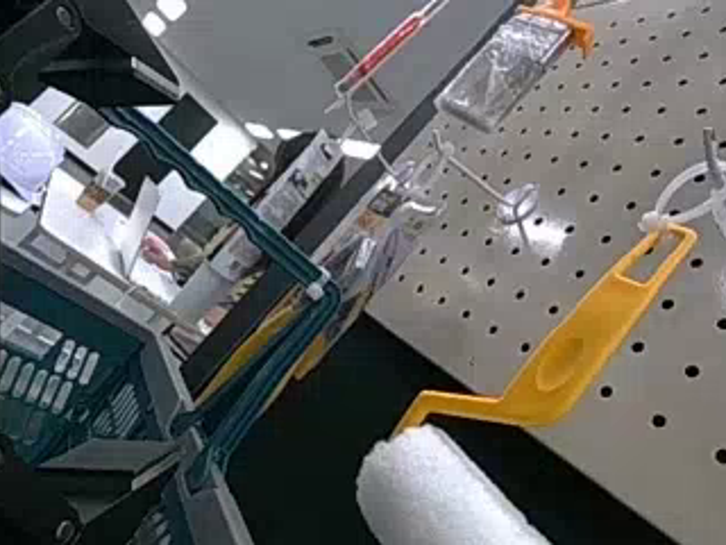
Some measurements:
depth of the spot at pixel 627,309
Reply in plain English.

6 inches or so.

Who is nearer to the camera, the spot at pixel 554,348 or the spot at pixel 493,384? Reply in plain English.

the spot at pixel 554,348

From the camera, how far is the spot at pixel 527,298? Reply in plain English.

It's about 13 inches away.

Tell me the distance from the viewpoint to the spot at pixel 459,332. Reply in plain English.

The camera is 14 inches from the spot at pixel 459,332.

